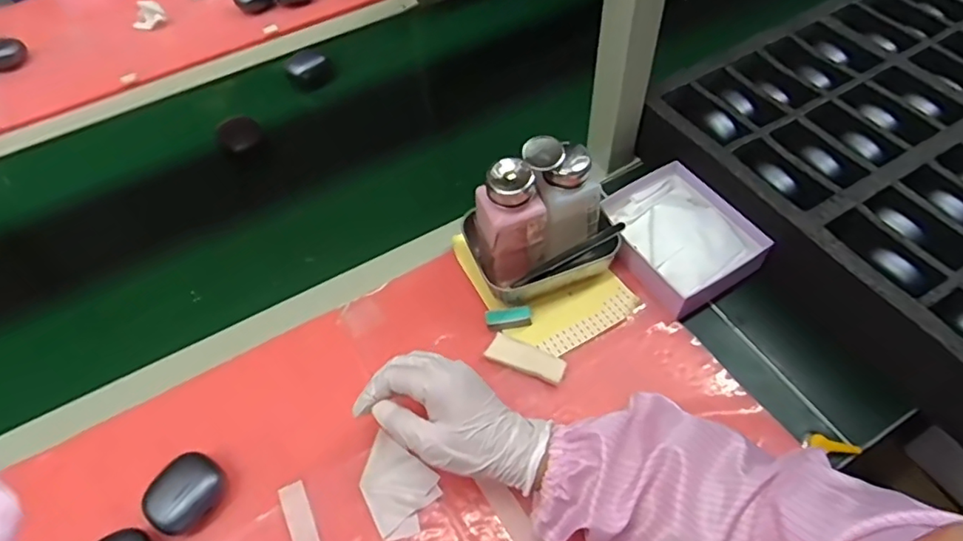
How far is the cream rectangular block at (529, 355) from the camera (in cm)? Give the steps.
Endpoints: (489, 344), (564, 375)
Real size ≈ 7.1 cm
Size in the image = sqrt((564 - 489)^2 + (375 - 344)^2) = 81 px
Focal length ≈ 570 px
Distance = focal length * real size / size in the image = 570 * 7.1 / 81 = 50.0 cm
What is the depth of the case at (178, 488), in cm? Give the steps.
Endpoints: (214, 461), (153, 526)
Real size ≈ 7.1 cm
Size in the image = sqrt((214 - 153)^2 + (526 - 461)^2) = 89 px
Distance = focal length * real size / size in the image = 570 * 7.1 / 89 = 45.5 cm
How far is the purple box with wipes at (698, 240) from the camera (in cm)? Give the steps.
Endpoints: (631, 183), (731, 287)
Real size ≈ 14.1 cm
Size in the image = sqrt((731 - 631)^2 + (287 - 183)^2) = 144 px
Distance = focal length * real size / size in the image = 570 * 14.1 / 144 = 55.8 cm
